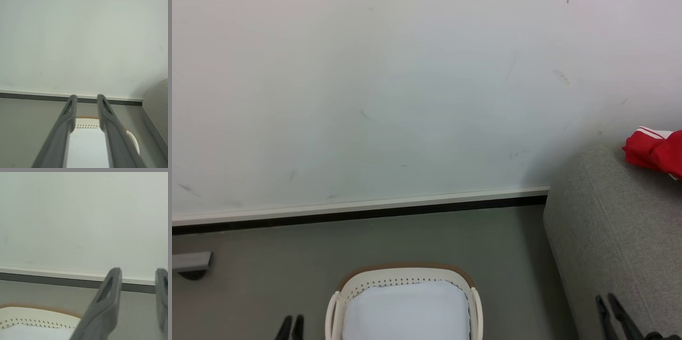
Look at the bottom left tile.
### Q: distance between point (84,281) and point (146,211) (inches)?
That's roughly 14.9 in.

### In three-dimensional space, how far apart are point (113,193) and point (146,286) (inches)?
My estimate is 14.4 in.

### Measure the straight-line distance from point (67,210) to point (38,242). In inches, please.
The distance is about 7.1 in.

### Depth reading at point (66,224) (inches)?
27.7 in from the camera.

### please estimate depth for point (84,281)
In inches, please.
About 32.0 in.

